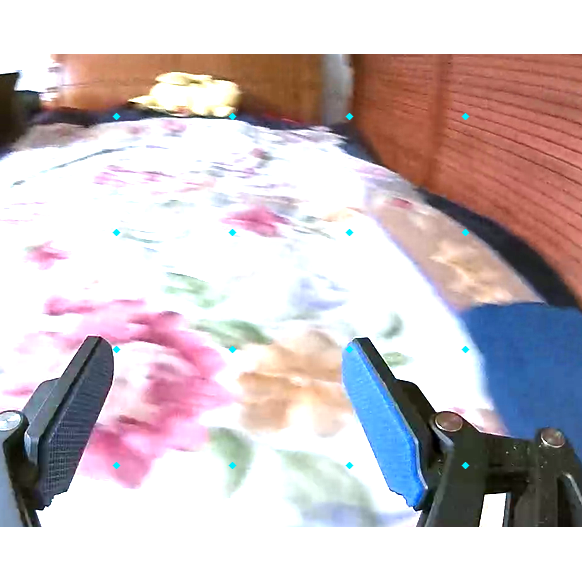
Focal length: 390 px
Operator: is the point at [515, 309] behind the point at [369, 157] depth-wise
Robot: No
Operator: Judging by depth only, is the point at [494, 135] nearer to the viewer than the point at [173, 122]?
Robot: Yes
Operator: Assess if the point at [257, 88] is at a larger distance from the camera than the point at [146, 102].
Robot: Yes
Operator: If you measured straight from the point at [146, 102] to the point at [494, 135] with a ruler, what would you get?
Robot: Looks like 1.37 meters.
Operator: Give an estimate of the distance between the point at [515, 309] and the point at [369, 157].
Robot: Best guess: 1.02 meters.
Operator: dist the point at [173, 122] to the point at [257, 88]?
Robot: About 0.49 meters.
